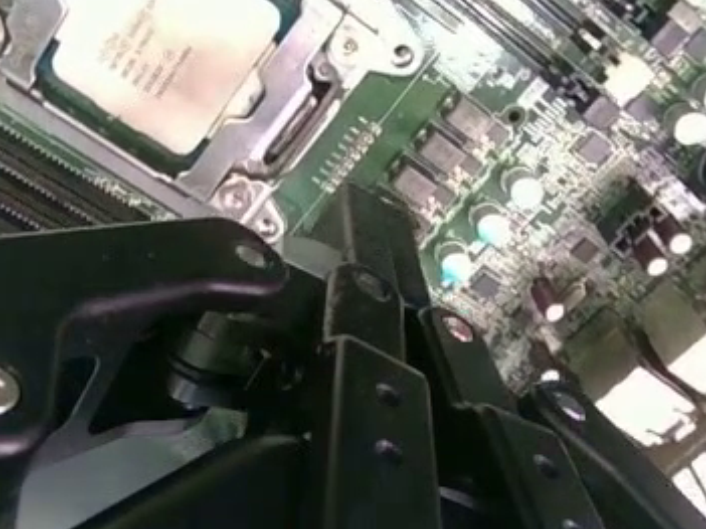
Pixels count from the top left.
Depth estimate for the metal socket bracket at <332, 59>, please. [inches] 7.3 inches
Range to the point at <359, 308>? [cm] 11.8 centimetres
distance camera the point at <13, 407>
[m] 0.070 metres
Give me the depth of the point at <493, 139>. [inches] 8.0 inches
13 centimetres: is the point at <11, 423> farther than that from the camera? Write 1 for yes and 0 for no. 0
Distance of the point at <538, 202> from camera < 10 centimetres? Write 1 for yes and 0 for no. 0
